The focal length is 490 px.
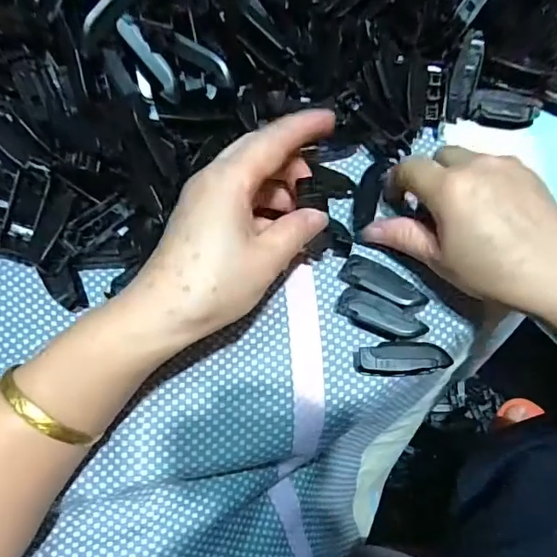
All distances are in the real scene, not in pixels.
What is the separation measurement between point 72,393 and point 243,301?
87 mm

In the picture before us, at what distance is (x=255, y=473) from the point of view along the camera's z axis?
0.311m

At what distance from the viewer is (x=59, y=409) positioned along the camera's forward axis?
0.224m

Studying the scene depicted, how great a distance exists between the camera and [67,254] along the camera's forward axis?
313 millimetres

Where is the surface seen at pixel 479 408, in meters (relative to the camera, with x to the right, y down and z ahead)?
(0.437, 0.286, 1.000)

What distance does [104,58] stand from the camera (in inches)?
11.97

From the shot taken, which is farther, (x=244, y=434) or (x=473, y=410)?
(x=473, y=410)

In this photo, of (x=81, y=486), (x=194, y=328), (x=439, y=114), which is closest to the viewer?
(x=194, y=328)

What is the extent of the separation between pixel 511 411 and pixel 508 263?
1.826 feet

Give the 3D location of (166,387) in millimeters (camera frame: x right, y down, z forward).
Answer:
(-66, 68, 293)

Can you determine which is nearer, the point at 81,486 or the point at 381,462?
the point at 81,486

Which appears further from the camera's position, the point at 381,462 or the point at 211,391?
the point at 381,462

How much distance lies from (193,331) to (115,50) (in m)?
0.172

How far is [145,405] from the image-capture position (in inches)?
11.32

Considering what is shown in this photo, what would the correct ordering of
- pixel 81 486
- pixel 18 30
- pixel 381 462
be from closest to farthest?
pixel 81 486, pixel 18 30, pixel 381 462

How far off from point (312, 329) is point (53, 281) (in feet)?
0.519

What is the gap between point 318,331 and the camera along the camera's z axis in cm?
30.1

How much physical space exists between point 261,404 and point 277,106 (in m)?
0.183

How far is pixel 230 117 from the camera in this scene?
0.326 metres

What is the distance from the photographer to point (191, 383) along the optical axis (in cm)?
29.3

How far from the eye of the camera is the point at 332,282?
0.315 meters

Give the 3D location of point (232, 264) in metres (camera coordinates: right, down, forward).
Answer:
(-0.020, -0.004, 0.231)
